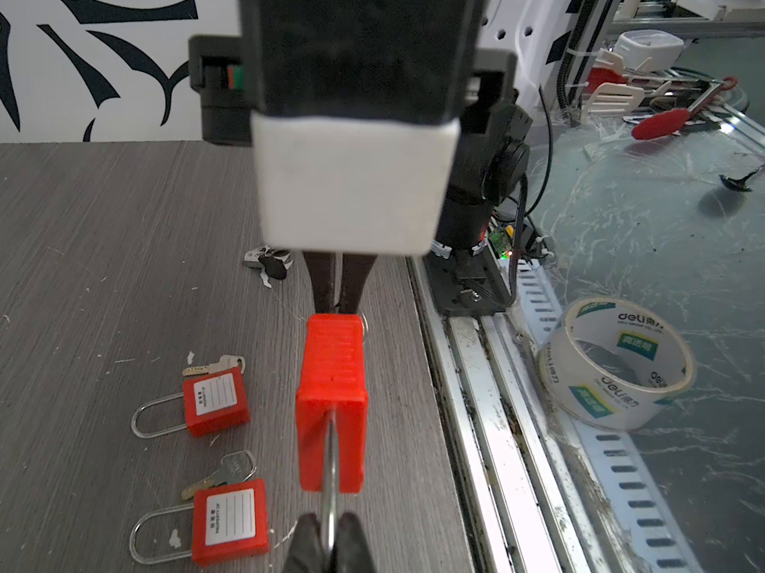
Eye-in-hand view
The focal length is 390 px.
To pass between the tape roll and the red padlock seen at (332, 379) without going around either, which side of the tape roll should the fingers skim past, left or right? left
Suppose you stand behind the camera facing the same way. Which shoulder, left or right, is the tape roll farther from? left
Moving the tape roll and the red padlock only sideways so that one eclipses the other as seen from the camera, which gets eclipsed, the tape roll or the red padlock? the tape roll
